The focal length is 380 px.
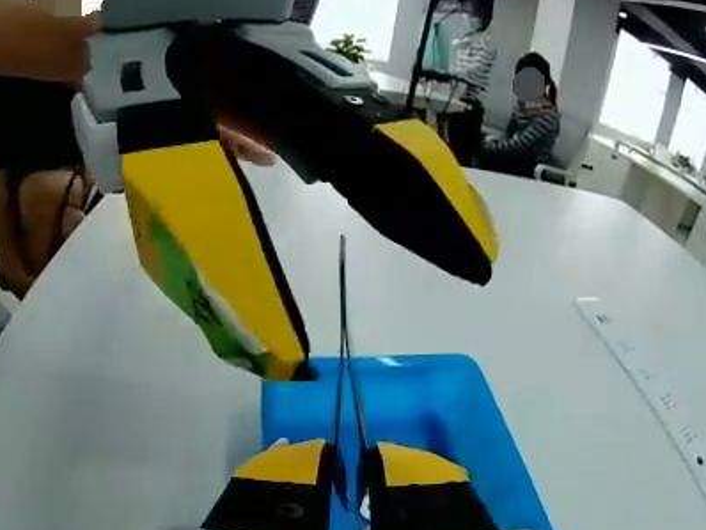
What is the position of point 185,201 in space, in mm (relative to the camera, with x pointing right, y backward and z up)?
(-33, -67, 13)

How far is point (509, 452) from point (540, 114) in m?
2.08

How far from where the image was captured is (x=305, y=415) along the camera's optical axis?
8.05 inches

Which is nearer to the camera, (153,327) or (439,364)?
(439,364)

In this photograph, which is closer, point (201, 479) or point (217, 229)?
point (217, 229)

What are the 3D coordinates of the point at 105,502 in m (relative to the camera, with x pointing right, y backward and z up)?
(-0.134, -0.139, -0.127)

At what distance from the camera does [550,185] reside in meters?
0.80

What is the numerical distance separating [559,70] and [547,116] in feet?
6.99

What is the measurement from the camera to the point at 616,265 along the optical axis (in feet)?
1.59

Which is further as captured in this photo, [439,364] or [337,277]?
[337,277]

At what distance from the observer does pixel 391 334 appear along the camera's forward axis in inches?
11.61

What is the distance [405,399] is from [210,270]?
7.15 inches

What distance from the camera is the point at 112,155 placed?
72 millimetres

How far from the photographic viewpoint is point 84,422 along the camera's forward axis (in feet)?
0.58

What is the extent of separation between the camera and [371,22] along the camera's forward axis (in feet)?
11.56

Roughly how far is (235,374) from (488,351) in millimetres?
200

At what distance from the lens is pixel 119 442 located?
0.568 feet

